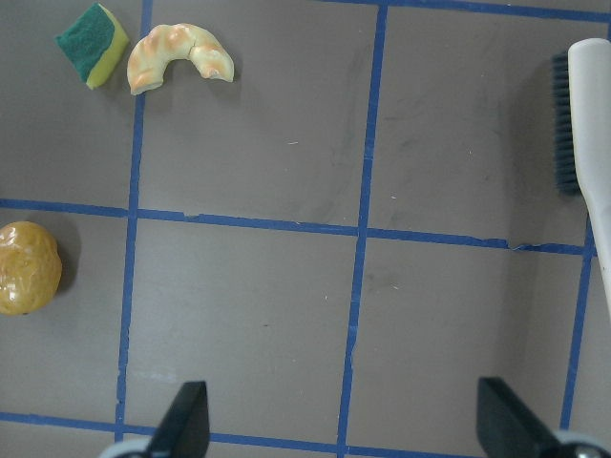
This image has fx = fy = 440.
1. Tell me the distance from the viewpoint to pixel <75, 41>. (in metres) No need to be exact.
0.44 m
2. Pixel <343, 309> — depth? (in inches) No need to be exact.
19 in
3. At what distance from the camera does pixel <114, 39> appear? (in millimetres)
444 mm
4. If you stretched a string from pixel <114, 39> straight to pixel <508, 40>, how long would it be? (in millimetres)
400 mm
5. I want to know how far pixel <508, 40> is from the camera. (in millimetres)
451 mm
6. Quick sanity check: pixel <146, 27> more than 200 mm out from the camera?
yes
